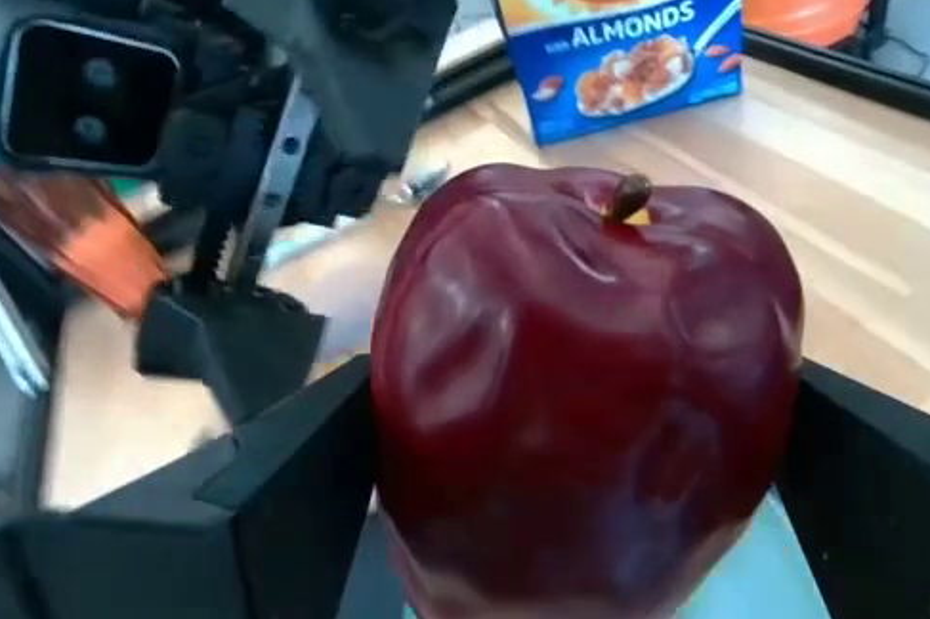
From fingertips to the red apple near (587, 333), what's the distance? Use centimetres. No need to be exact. 3 centimetres.
